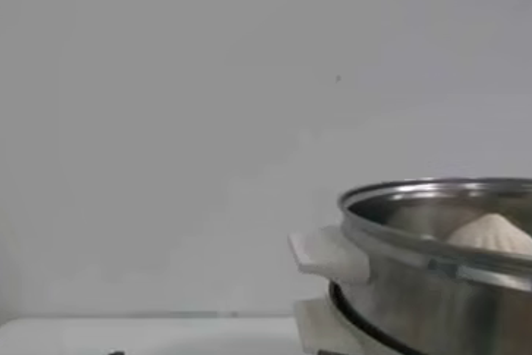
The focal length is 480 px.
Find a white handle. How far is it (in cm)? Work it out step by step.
Pixel: (329, 257)
Opposite edges: (293, 254), (365, 254)
Span in pixels = 365 - 293 = 72 px
True span ≈ 4.8 cm
Depth = focal length · true span / span in pixels = 480 · 4.8 / 72 = 32.0 cm
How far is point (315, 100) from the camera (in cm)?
61.3
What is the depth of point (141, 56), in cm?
60.8
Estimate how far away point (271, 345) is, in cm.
60.8
